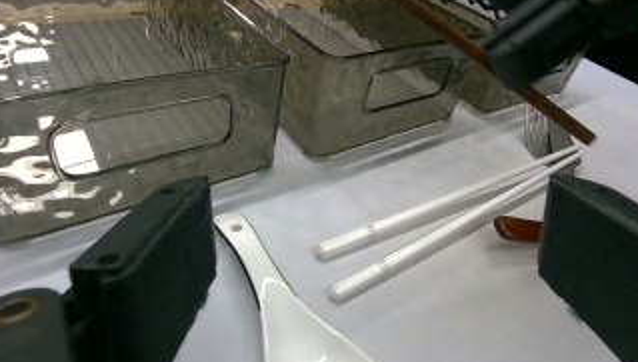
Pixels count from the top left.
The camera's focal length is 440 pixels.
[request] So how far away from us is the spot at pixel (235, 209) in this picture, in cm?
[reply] 25.1 centimeters, roughly.
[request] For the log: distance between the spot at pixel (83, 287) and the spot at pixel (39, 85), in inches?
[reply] I'd say 11.9 inches.
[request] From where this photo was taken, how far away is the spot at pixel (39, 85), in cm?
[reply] It's about 30.8 centimeters away.
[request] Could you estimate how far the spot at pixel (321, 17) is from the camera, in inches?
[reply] It's roughly 19.4 inches from the lens.
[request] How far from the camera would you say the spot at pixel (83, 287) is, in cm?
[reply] 6.4 centimeters.
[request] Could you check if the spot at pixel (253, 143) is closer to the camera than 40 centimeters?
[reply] yep
